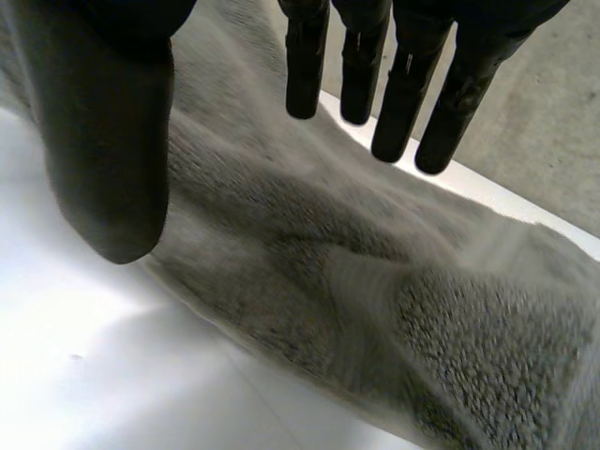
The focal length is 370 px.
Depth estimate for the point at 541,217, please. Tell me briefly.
Somewhere near 49.4 centimetres.

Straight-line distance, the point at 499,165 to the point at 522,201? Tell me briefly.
Close to 6.5 centimetres.

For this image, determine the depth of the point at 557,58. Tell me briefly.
Roughly 48.9 centimetres.

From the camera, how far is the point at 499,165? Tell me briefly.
About 55.7 centimetres from the camera.

